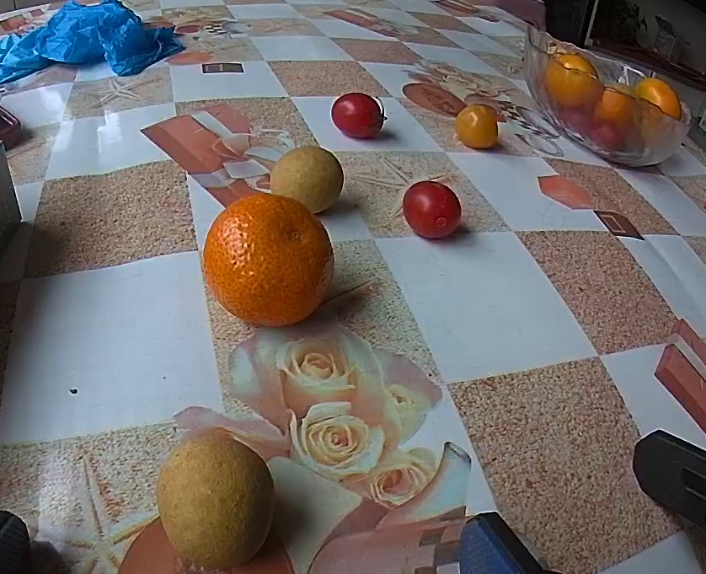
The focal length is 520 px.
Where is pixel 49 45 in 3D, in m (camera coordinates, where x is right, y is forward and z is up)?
(-0.201, 0.296, 0.182)

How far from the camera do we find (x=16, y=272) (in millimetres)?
154

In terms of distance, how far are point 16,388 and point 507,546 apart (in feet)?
0.431

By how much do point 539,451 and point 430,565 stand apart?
0.048m

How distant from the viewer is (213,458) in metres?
0.094

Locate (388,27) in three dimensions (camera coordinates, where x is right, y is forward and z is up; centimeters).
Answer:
(4.4, 44.8, 24.4)

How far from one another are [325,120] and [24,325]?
7.20 inches

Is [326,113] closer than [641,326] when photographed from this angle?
No

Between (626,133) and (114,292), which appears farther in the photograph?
(626,133)

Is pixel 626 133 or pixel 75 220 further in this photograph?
pixel 626 133

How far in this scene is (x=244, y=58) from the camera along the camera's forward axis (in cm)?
32.7

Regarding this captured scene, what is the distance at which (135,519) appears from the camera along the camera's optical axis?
0.337 ft

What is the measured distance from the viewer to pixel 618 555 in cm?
11.6

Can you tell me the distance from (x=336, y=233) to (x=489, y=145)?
0.400 feet

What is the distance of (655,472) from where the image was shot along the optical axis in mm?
128

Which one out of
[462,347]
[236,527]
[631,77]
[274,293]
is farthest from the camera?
[631,77]

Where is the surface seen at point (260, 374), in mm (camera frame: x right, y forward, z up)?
(-25, 140, -24)

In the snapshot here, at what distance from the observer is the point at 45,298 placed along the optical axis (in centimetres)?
14.8

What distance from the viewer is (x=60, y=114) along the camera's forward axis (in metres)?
0.248

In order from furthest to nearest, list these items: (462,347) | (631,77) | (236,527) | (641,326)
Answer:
1. (631,77)
2. (641,326)
3. (462,347)
4. (236,527)

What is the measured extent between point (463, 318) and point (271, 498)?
0.095 metres

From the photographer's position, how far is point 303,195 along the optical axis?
18.5cm

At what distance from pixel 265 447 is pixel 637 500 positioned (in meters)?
0.111
